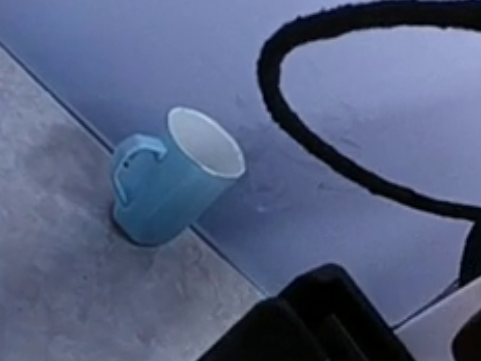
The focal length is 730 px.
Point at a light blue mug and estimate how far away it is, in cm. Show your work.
Location: (168, 177)
Endpoints: (115, 219), (219, 127)
Span in pixels = sqrt((219 - 115)**2 + (219 - 127)**2) = 139 px
True span ~ 12.4 cm
Distance from the camera = focal length * true span / span in pixels = 730 * 12.4 / 139 = 65.1 cm
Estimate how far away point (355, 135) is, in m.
0.725
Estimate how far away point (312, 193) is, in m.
0.760
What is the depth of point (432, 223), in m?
0.724
